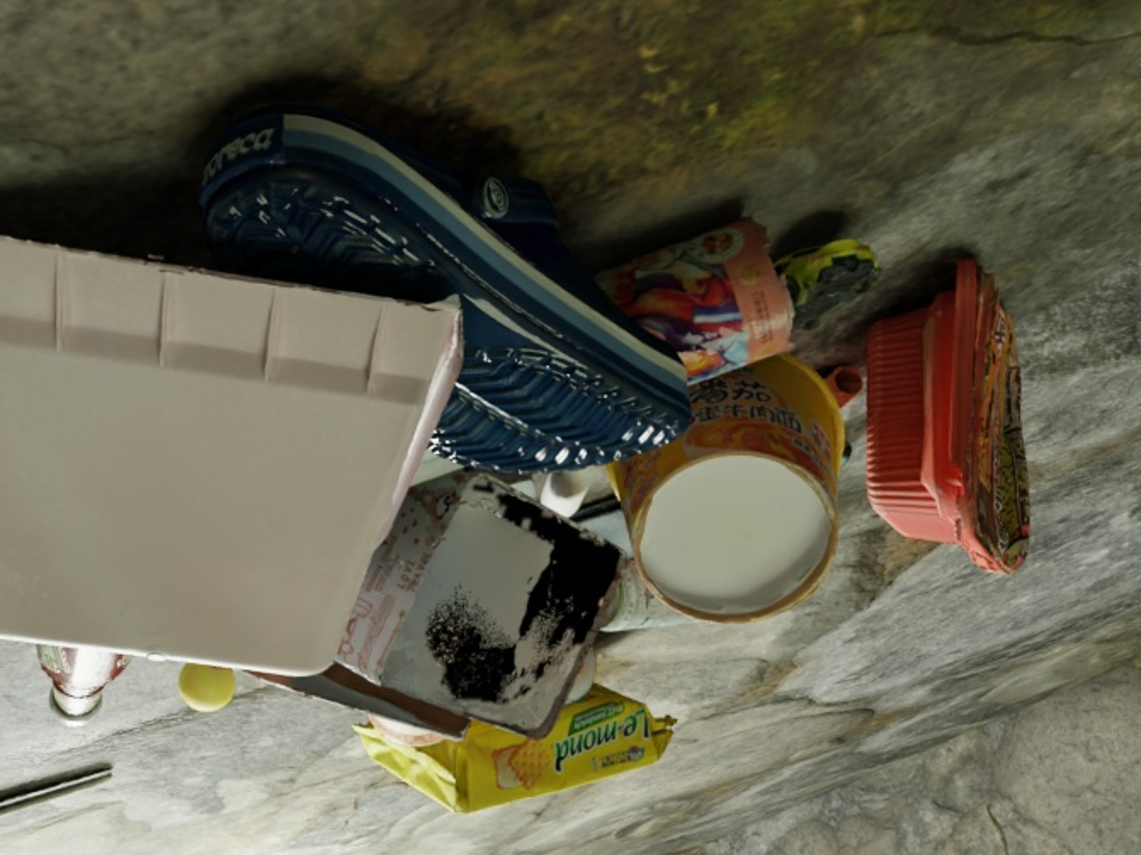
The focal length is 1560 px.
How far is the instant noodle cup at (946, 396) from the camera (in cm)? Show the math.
Edge pixels: (974, 259), (980, 568)
Real size ~ 18.7 cm
Apparent size = sqrt((980 - 974)**2 + (568 - 259)**2) = 309 px
Depth = focal length * real size / apparent size = 1560 * 18.7 / 309 = 94.4 cm
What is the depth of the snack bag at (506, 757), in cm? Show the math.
Edge pixels: (380, 766), (672, 718)
Real size ~ 25.7 cm
Apparent size = sqrt((672 - 380)**2 + (766 - 718)**2) = 296 px
Depth = focal length * real size / apparent size = 1560 * 25.7 / 296 = 135.4 cm
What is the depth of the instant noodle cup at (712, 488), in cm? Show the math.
Edge pixels: (745, 366), (743, 621)
Real size ~ 14.1 cm
Apparent size = sqrt((745 - 743)**2 + (621 - 366)**2) = 255 px
Depth = focal length * real size / apparent size = 1560 * 14.1 / 255 = 86.3 cm
